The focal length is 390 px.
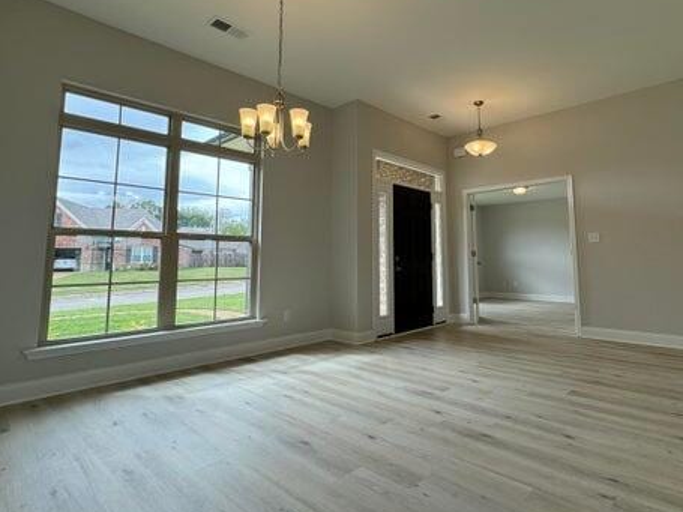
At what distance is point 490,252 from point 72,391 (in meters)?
9.31

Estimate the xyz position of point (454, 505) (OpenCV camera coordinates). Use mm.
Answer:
(480, 1017, 1655)

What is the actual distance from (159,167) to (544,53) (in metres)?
3.95

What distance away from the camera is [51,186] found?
326cm

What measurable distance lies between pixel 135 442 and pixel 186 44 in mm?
3354

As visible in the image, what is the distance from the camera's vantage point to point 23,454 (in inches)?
91.5

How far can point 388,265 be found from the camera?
5170 mm

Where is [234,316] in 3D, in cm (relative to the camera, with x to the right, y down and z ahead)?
(-109, 61, 434)

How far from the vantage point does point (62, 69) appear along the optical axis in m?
3.27

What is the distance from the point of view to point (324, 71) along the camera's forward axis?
161 inches

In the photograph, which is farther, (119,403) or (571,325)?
(571,325)

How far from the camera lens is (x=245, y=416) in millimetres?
2697

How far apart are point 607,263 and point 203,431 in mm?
4625

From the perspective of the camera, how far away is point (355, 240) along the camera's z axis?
4.80 metres

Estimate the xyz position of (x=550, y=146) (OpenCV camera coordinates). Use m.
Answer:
(2.92, -1.53, 4.94)

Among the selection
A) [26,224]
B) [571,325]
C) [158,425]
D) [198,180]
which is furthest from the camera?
[571,325]

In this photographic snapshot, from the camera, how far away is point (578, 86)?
414 cm

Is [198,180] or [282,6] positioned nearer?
[282,6]

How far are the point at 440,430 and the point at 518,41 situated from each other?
339 centimetres

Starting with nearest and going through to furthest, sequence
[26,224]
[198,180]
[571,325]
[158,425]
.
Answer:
[158,425], [26,224], [198,180], [571,325]

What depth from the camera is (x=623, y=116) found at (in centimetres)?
428

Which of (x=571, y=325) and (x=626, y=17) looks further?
(x=571, y=325)

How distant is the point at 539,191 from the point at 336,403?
296 inches
